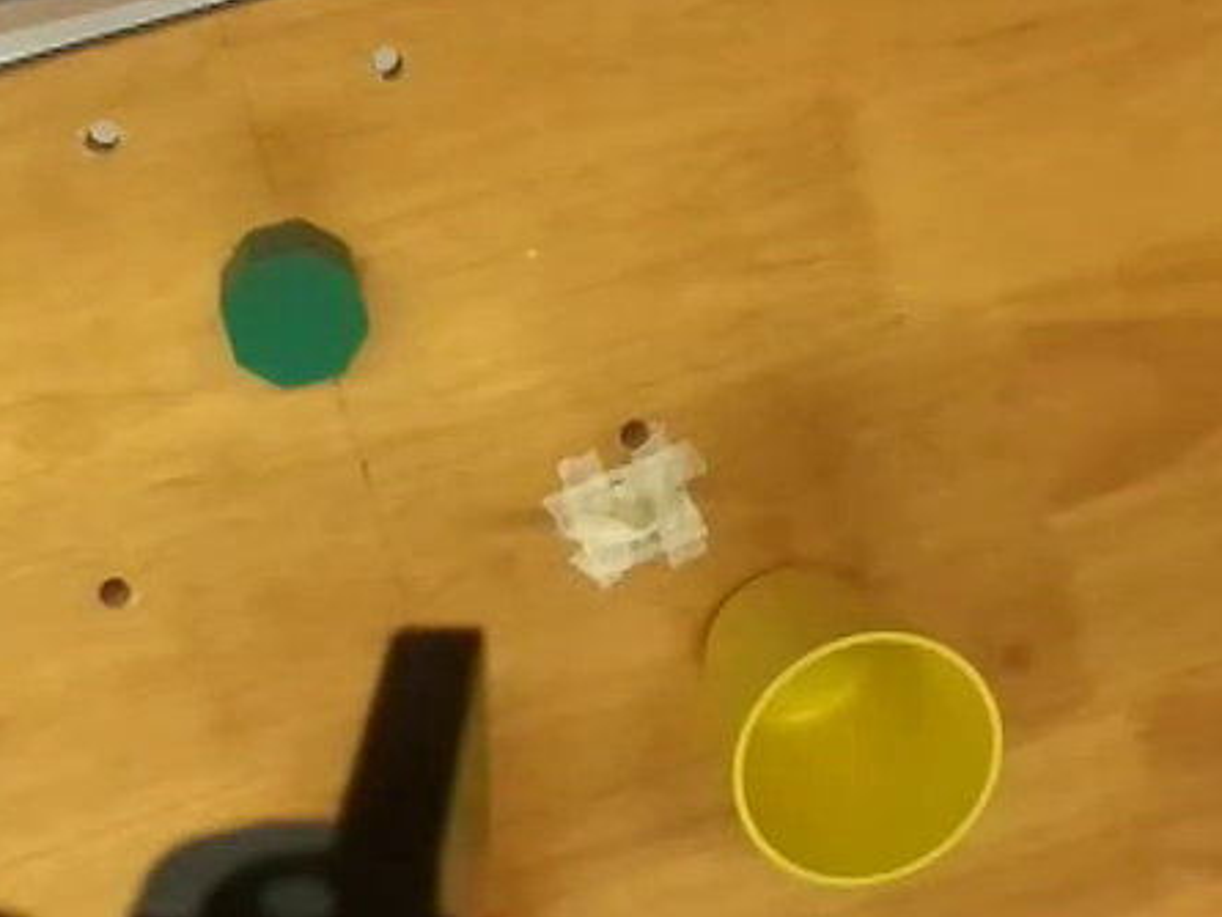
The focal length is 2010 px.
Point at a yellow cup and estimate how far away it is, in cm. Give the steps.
Pixel: (858, 706)
Edge pixels: (705, 651), (969, 825)
Apparent span = sqrt((969 - 705)**2 + (825 - 651)**2) = 316 px
Actual span ~ 9.1 cm
Depth = focal length * actual span / apparent span = 2010 * 9.1 / 316 = 57.9 cm
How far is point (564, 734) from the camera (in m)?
0.633
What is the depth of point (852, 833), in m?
0.589
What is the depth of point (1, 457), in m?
0.570
